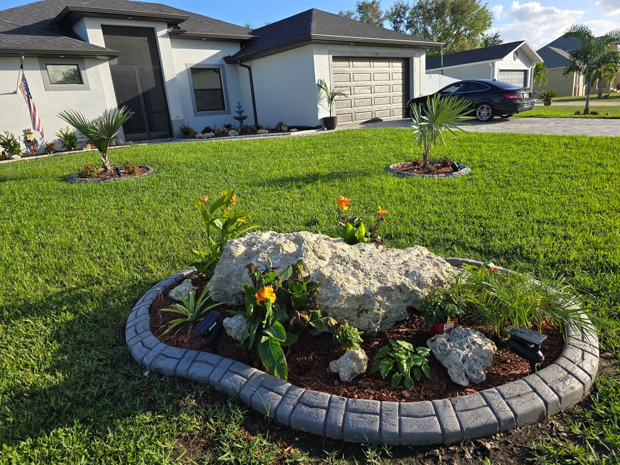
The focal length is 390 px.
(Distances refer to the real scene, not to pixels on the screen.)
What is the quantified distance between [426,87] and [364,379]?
19.1 m

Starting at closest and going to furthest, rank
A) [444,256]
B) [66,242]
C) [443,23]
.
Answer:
[444,256]
[66,242]
[443,23]

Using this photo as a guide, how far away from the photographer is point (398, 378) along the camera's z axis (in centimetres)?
215

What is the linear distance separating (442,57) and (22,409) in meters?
28.9

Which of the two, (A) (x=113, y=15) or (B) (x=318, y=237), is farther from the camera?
(A) (x=113, y=15)

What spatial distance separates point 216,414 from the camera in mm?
2117

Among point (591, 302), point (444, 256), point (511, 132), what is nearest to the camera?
point (591, 302)

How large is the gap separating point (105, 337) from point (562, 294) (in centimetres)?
313

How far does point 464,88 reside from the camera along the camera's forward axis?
44.5ft

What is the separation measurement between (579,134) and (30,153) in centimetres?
1494

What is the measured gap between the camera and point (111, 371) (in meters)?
2.47

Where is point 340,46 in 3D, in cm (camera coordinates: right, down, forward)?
(113, -686, 1421)

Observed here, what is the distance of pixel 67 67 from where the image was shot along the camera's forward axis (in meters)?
12.1

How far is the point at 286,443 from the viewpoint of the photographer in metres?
1.95

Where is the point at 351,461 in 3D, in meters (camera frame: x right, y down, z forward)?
(0.20, 1.08, 1.83)

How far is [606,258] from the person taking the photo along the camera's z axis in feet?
11.2

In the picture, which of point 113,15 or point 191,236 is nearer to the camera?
point 191,236

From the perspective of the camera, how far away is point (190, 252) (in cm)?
411

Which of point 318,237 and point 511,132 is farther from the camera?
point 511,132

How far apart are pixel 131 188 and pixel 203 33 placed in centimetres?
1054

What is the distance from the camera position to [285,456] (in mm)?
1874

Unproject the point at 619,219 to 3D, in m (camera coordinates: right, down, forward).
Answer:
(3.35, -0.14, 4.19)

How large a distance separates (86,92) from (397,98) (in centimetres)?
1201
